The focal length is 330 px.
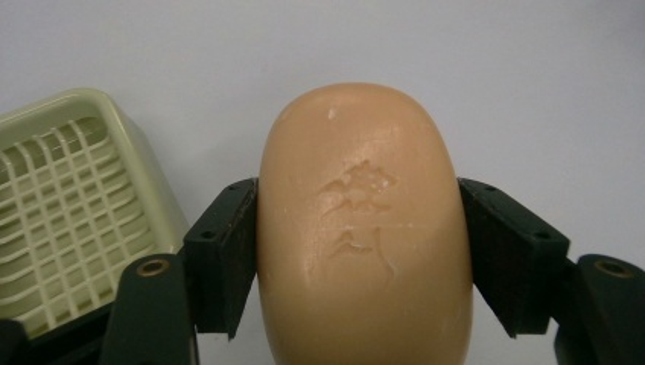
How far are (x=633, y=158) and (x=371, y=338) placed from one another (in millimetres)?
220

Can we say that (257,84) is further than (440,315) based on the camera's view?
Yes

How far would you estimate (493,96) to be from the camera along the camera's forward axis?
0.214 m

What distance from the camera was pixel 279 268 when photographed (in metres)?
0.077

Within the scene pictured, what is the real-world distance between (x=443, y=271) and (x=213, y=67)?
0.202 m

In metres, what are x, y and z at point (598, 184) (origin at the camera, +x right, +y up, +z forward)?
(0.158, -0.001, 0.187)

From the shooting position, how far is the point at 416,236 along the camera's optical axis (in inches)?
2.98

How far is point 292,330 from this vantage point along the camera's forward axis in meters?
0.073

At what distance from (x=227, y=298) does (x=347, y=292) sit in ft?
0.084

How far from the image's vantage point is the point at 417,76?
0.220 meters

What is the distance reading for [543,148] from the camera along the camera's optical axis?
0.649ft

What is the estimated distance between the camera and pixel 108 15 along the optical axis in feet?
0.791

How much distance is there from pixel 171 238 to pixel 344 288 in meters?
0.095

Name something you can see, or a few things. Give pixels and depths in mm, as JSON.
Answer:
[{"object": "dish", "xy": [69, 198], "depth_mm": 162}, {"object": "soap", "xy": [364, 234], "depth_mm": 75}]

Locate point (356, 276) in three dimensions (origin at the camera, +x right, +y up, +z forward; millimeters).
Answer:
(7, -20, 72)

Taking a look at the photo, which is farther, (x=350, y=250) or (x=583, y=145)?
(x=583, y=145)

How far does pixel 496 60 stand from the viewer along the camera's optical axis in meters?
0.229

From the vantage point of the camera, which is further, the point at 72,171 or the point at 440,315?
the point at 72,171
